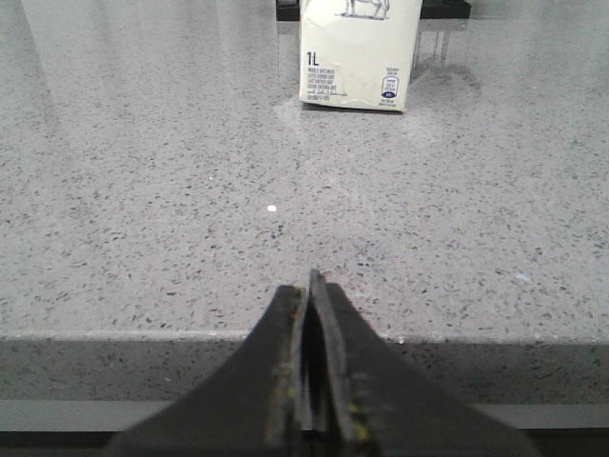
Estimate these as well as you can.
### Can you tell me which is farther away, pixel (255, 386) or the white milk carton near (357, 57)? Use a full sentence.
Looking at pixel (255, 386) and the white milk carton near (357, 57), the one further back is the white milk carton near (357, 57).

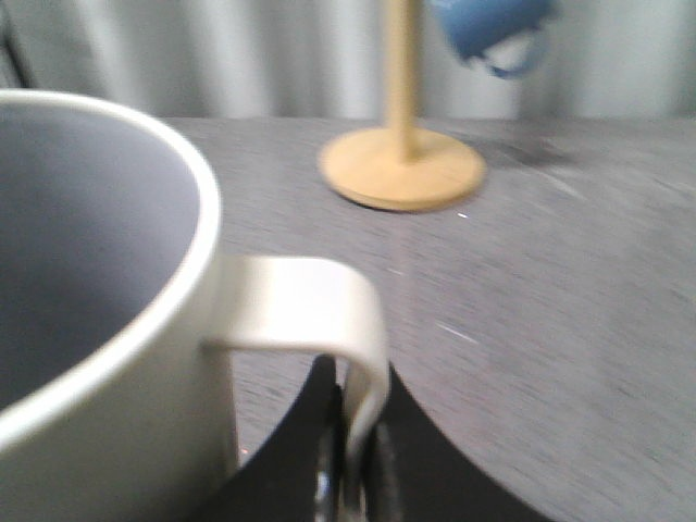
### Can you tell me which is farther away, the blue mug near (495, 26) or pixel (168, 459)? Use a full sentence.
Looking at the blue mug near (495, 26) and pixel (168, 459), the one further back is the blue mug near (495, 26).

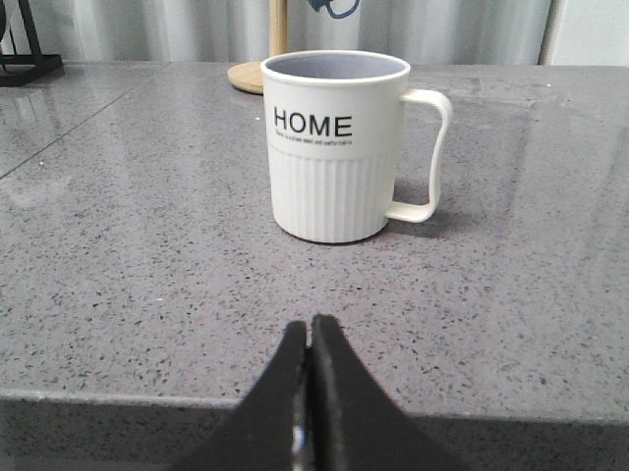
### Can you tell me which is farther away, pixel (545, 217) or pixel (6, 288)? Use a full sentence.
Looking at pixel (545, 217) and pixel (6, 288), the one further back is pixel (545, 217).

